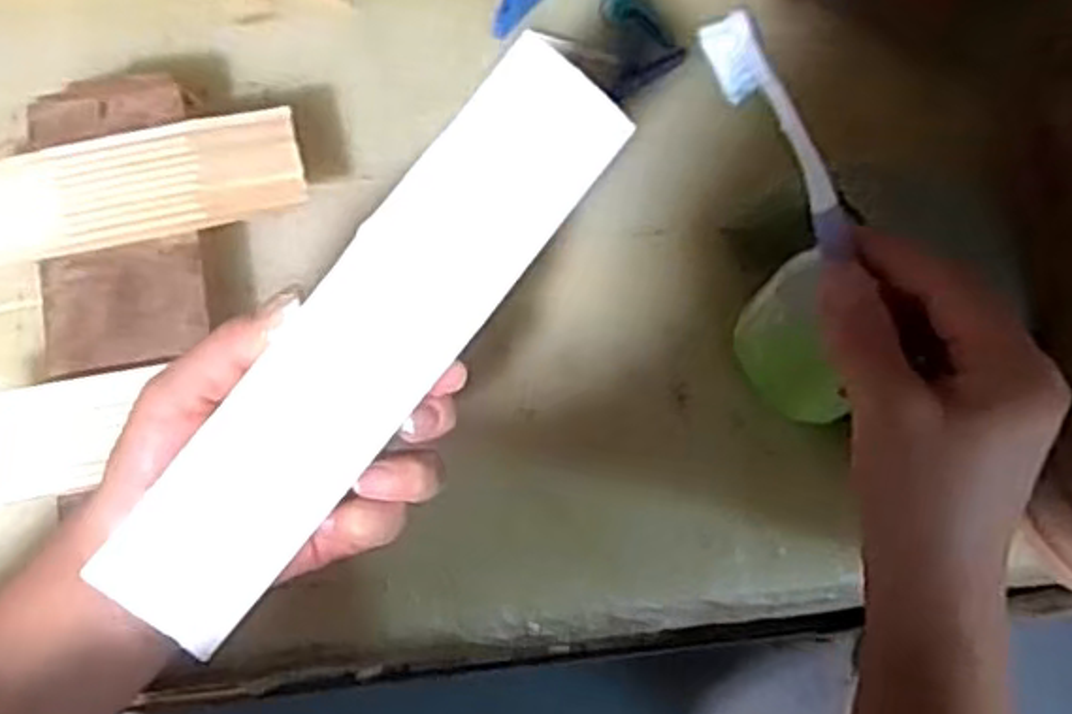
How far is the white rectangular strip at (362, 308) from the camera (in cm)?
37.5
